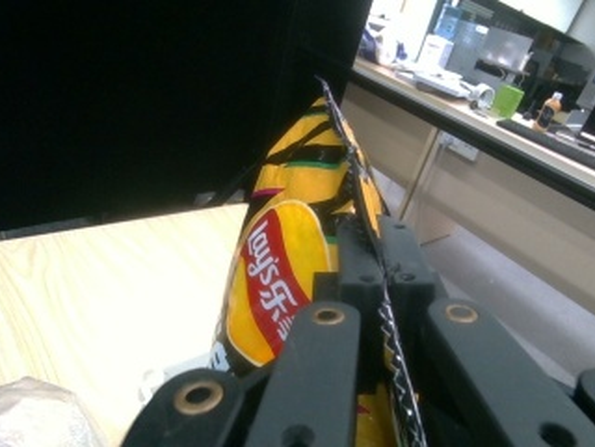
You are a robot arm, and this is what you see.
Is it the surface at 527,248 or the surface at 41,196 that's closer to the camera?
Pretty sure it's the surface at 41,196.

What is the depth value of the surface at 10,66?
Looks like 0.96 meters.

If I'm looking through this camera, how far away is the surface at 551,21?
4.21 meters.

